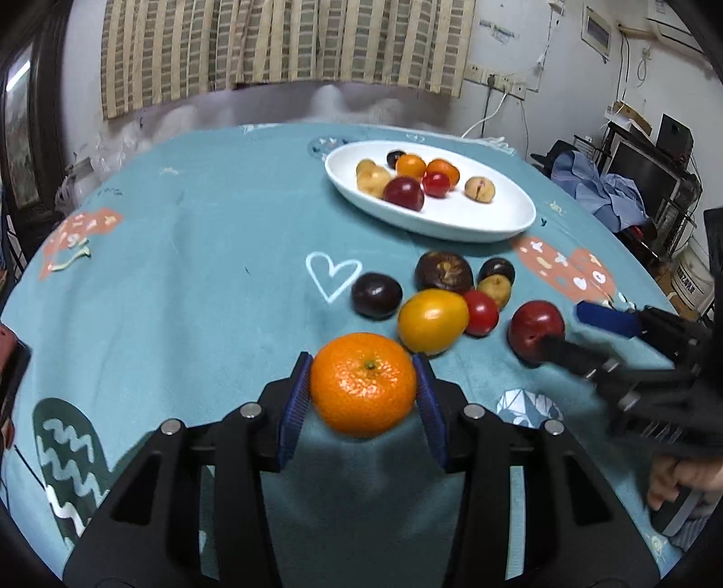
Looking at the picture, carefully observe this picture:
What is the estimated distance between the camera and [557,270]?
23.8cm

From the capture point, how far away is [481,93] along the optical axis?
0.90 m

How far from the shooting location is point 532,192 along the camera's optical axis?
1.253ft

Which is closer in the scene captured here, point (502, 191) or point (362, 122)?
point (502, 191)

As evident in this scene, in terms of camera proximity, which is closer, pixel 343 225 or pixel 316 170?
pixel 343 225

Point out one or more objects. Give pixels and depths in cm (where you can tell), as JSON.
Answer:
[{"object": "dark plum", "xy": [376, 295], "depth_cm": 16.6}, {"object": "yellow-orange fruit", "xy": [433, 320], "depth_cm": 14.3}, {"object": "white oval plate", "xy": [493, 222]}]

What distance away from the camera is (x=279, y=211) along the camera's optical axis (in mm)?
256

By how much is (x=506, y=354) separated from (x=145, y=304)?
0.830ft

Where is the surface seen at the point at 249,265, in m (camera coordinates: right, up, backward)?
(-0.084, 0.016, -0.197)

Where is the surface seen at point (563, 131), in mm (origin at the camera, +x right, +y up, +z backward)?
(1066, 818, -994)

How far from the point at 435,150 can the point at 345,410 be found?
0.41 metres

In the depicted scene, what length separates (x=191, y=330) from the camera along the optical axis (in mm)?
149

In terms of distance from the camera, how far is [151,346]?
13.4 cm

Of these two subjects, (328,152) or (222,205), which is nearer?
(222,205)

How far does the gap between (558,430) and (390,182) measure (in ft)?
0.77

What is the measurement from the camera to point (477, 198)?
0.31m

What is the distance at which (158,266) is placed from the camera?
181 mm

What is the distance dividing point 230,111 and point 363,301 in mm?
1086
